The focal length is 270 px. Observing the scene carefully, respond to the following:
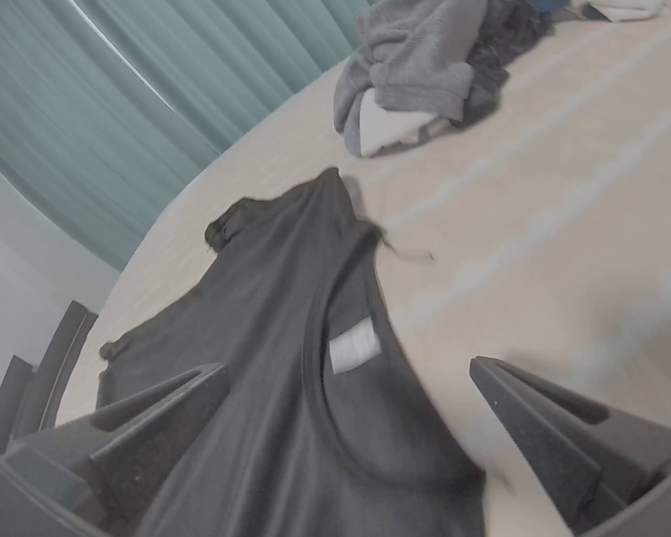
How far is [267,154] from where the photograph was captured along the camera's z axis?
1.885 feet

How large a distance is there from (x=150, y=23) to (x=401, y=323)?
5.730ft

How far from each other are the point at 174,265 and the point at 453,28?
0.601 meters

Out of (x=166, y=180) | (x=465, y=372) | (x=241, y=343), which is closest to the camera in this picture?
(x=465, y=372)

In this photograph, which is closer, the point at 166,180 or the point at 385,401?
the point at 385,401

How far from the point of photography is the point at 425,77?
18.4 centimetres

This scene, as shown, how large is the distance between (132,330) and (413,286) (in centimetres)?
53.1

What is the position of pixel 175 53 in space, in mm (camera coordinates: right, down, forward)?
(-854, -1088, 997)

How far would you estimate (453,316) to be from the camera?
14.0 cm

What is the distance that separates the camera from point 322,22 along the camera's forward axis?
982 mm

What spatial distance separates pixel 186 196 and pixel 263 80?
0.748 meters

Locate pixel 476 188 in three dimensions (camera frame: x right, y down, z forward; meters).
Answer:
(0.102, -0.056, 0.173)

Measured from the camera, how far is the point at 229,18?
91.7 cm

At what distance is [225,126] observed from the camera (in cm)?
134.2

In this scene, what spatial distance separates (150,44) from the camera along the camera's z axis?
3.059ft

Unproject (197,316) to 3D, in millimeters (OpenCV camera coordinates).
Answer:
(-164, 61, 301)

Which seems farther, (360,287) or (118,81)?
(118,81)

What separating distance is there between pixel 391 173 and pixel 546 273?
0.167 m

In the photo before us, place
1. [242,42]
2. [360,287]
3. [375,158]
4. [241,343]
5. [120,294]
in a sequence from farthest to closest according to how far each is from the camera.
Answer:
[242,42], [120,294], [375,158], [241,343], [360,287]

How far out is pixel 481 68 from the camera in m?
0.208

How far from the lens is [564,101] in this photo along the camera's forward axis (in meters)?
0.155

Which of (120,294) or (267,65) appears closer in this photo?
(120,294)

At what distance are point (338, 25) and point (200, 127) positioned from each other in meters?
0.951
